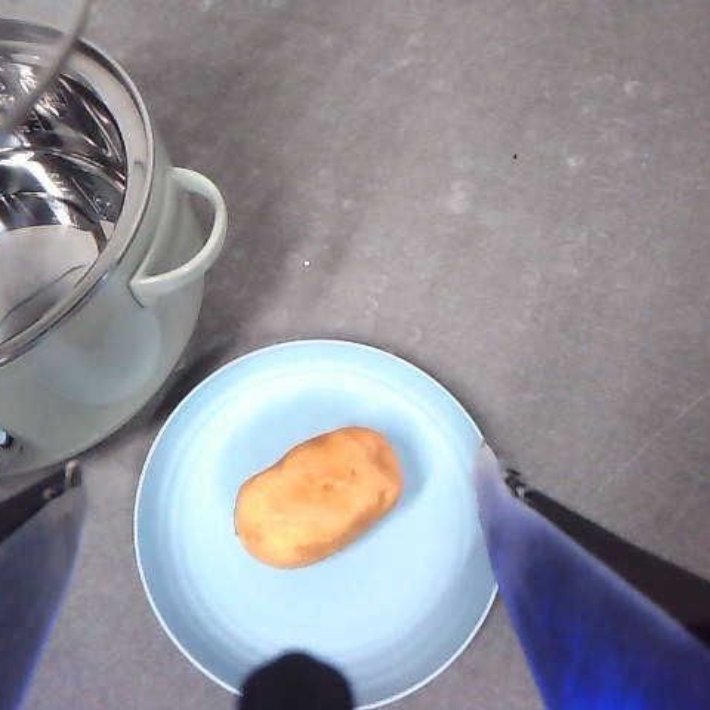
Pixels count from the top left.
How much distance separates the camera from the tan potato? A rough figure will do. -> 33 centimetres or so.
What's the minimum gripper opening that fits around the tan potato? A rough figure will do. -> I'd say 5 centimetres.
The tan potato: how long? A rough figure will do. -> Best guess, 9 centimetres.
